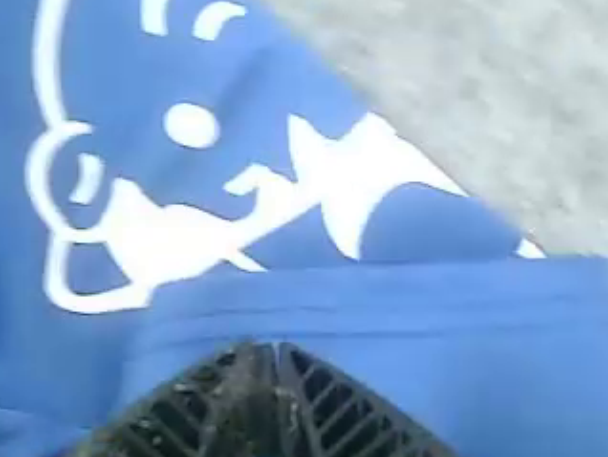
Say whether the surface at (108, 249) is located less than 31 centimetres from the camera that shot this. (yes/no)
yes
what depth is the surface at (522, 64) at
(in cm)
21.4 centimetres
The surface at (555, 165) — depth in cm?
21.4 centimetres
40 centimetres — is the surface at (291, 12) closer than that to the camera? (yes/no)
yes
